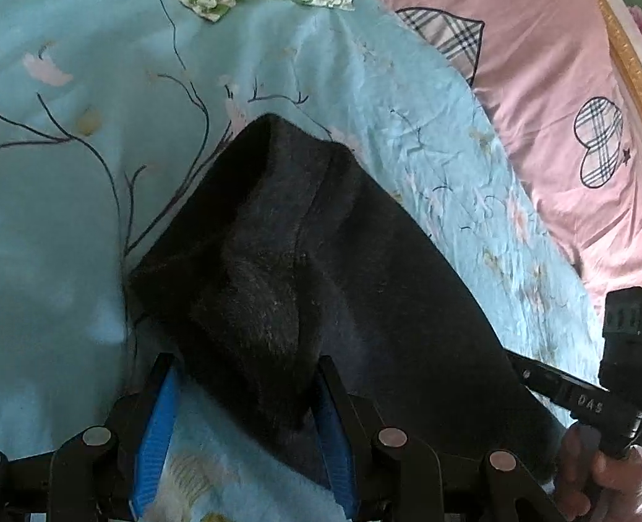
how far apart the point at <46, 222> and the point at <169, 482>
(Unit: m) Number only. 0.09
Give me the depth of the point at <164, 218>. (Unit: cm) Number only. 14
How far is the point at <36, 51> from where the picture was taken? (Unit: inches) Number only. 5
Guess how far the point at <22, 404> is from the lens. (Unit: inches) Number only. 3
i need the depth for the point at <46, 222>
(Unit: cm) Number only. 10
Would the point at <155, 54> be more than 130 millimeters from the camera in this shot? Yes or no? Yes
